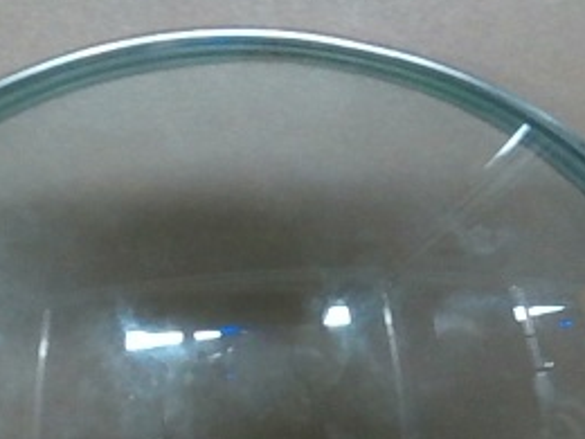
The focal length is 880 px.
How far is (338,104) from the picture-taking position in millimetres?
184

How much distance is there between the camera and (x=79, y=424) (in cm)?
18.9

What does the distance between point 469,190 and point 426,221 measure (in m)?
0.011

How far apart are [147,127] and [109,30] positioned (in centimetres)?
2.0

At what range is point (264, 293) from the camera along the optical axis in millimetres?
187

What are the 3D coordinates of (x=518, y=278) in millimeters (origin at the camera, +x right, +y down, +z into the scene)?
(49, 13, 191)

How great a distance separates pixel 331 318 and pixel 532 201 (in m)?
0.049

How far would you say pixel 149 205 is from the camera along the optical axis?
0.184m

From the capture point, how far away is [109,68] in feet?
0.591

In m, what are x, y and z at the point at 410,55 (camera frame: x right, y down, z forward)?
(0.024, -0.032, 0.183)

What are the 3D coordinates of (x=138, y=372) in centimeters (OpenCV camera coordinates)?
(-3.4, 3.4, 18.8)

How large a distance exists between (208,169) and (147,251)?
0.070ft

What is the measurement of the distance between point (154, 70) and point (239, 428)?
7.8 centimetres

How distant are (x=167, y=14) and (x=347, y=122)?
0.137 feet

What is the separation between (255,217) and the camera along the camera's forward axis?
0.186m

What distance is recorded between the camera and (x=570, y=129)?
0.617 ft

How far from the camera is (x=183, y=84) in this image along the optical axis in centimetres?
18.1

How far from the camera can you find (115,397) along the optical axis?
0.189 m
